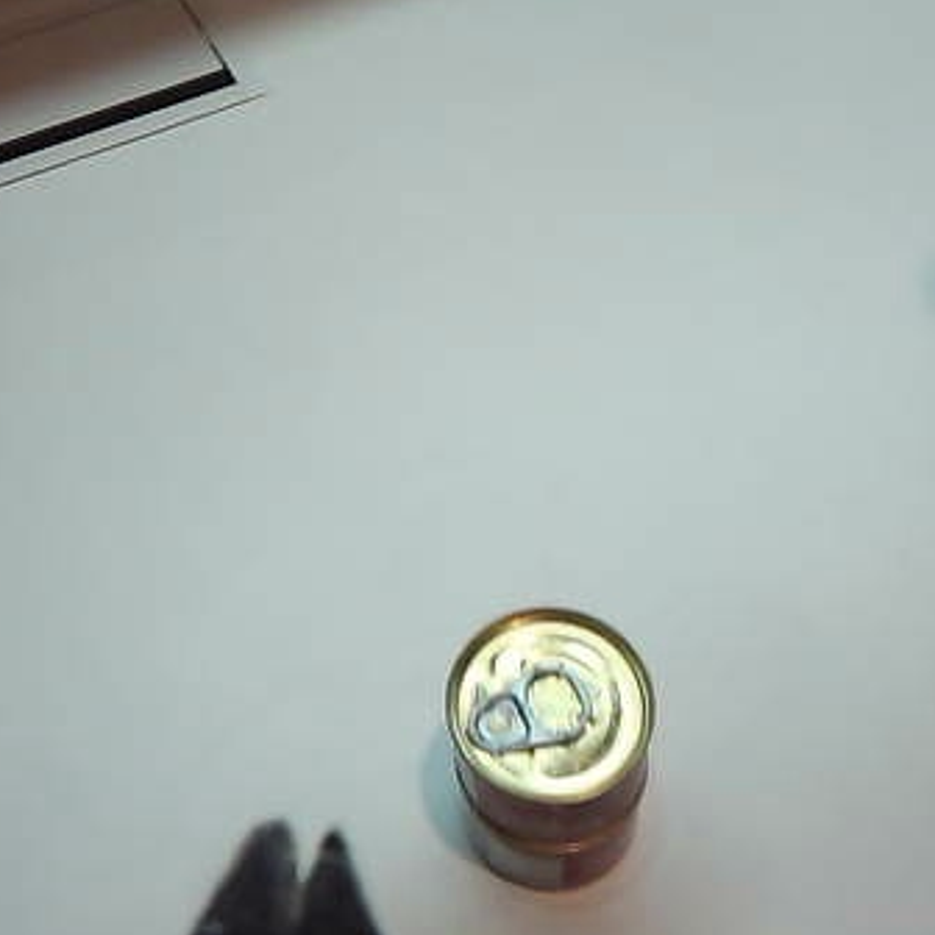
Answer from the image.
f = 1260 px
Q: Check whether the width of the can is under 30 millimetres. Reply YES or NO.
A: NO
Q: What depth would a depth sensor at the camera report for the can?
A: It's about 332 millimetres away.
